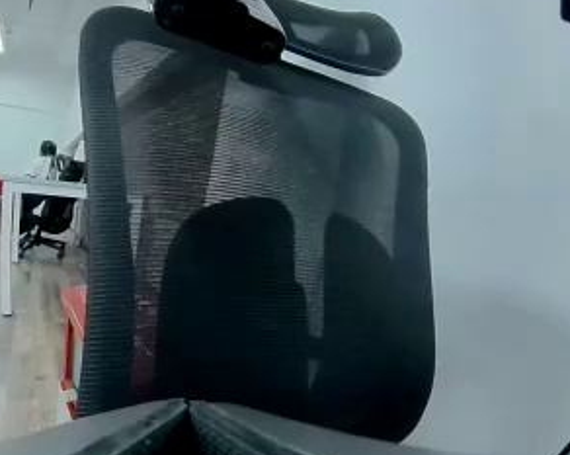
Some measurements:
The real-world distance between the spot at pixel x=75, y=440 and the spot at pixel x=360, y=106 is approximately 48.1 cm.
Seen from the camera, the spot at pixel x=75, y=440 lies at a depth of 5.4 cm.
The camera sees the spot at pixel x=190, y=372 at a depth of 23.6 cm.
